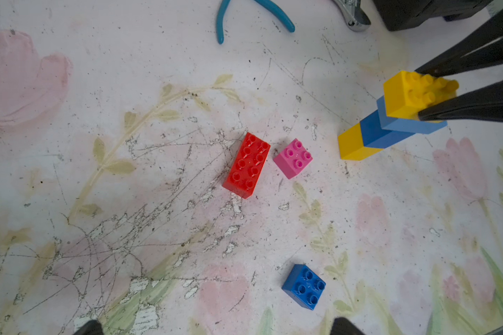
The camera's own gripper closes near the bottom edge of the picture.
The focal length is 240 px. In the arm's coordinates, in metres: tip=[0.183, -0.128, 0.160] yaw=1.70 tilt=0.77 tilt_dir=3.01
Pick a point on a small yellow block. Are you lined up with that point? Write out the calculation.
Small yellow block: pixel (352, 149)
Going straight down, the gripper lands at: (180, 295)
Gap right in the picture ≈ 0.208 m
Gap up in the picture ≈ 0.159 m
Picture right, in the arm's axes = (cos(yaw), sin(yaw)) = (cos(1.70), sin(1.70)) = (-0.129, 0.992)
Picture up, in the arm's axes = (-sin(yaw), cos(yaw)) = (-0.992, -0.129)
Move = gap right × picture right + gap up × picture up = 0.208 × (-0.129, 0.992) + 0.159 × (-0.992, -0.129) = (-0.185, 0.186) m
New position = tip + move = (0.183, -0.128) + (-0.185, 0.186) = (-0.002, 0.058) m
Length of the move = √((-0.185)² + 0.186²) = 0.262 m
Lined up (within 0.02 m)? 0.262 ≥ 0.02, so no
